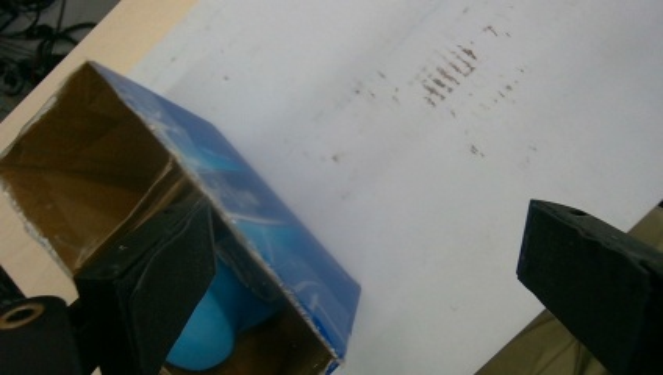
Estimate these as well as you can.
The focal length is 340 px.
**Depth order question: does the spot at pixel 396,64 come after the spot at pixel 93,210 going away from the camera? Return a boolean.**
True

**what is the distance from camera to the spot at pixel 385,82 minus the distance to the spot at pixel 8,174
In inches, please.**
About 5.4 in

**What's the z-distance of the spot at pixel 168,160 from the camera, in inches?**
About 14.8 in

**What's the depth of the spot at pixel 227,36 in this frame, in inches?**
About 15.2 in

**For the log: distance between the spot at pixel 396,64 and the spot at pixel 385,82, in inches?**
About 0.9 in

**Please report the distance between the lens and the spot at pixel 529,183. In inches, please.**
About 13.6 in

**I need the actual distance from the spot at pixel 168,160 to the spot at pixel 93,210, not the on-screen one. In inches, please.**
About 4.7 in

